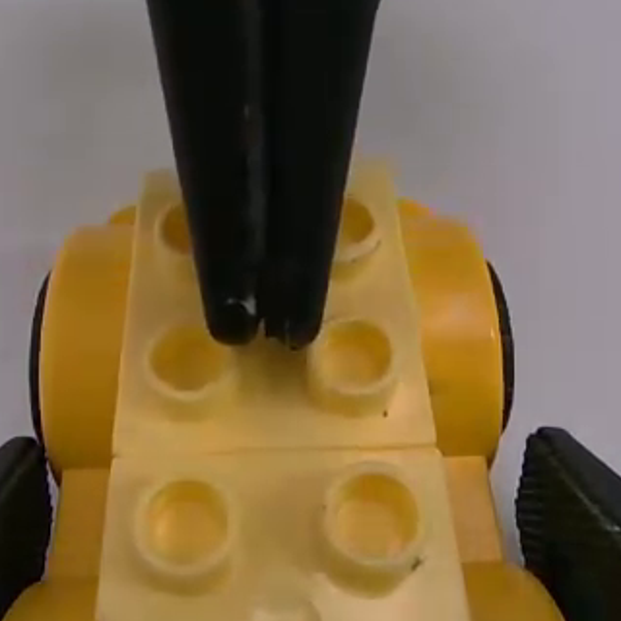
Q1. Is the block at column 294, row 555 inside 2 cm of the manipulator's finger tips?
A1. No

